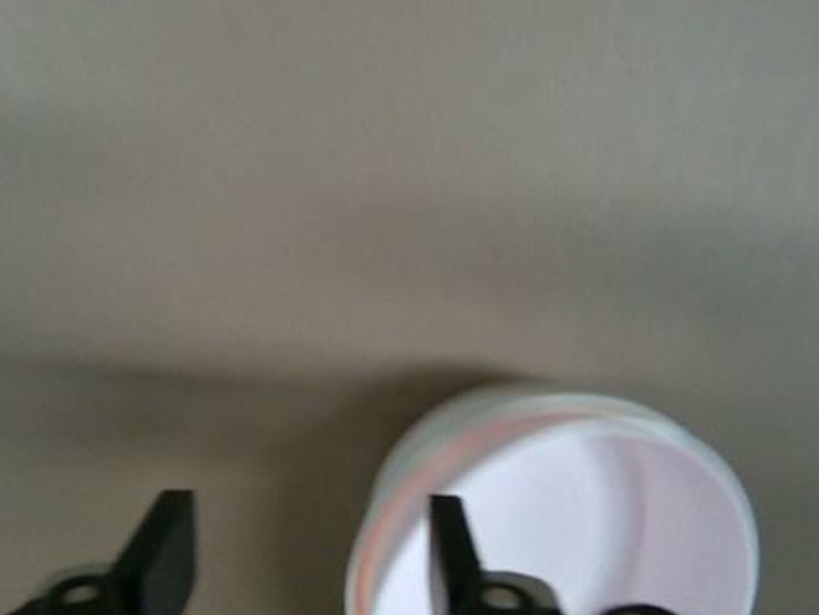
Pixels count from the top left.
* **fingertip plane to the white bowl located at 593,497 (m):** 0.06
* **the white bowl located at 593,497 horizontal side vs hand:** right
